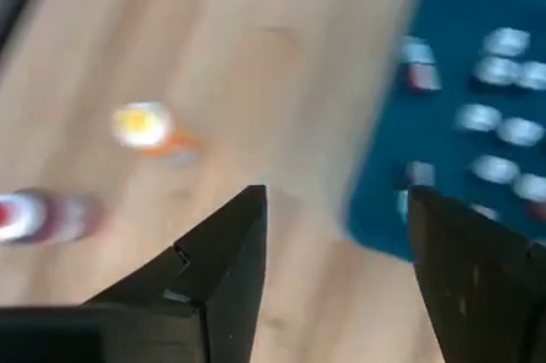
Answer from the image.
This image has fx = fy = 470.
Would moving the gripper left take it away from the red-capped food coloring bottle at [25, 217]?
No.

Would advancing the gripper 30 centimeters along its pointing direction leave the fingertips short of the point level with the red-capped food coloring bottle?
No.

